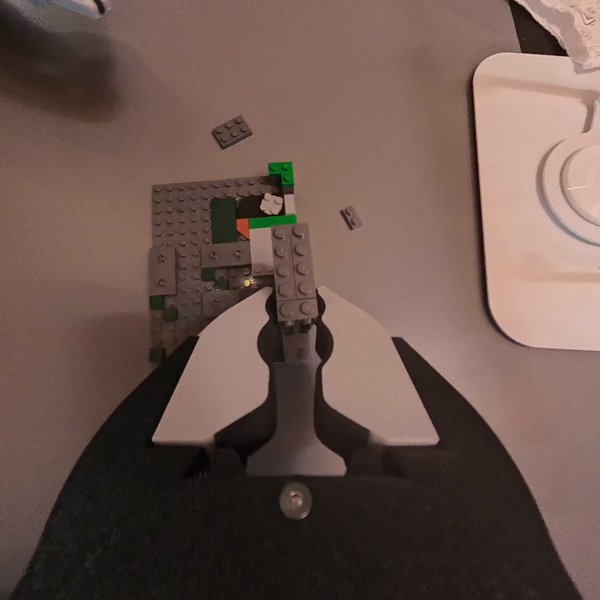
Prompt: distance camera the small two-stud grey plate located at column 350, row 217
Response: 19.1 cm

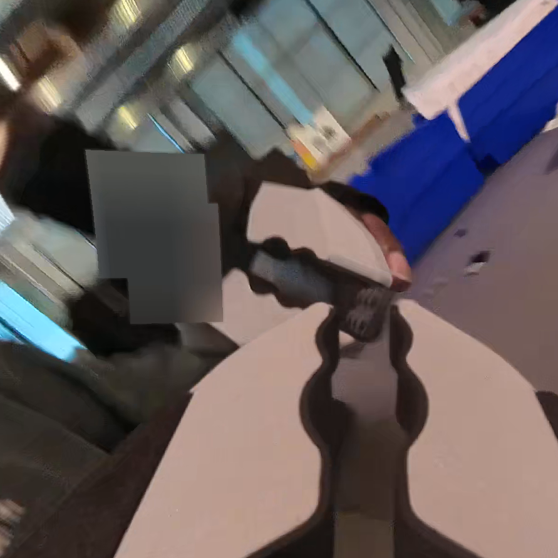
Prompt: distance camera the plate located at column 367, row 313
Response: 14.8 cm

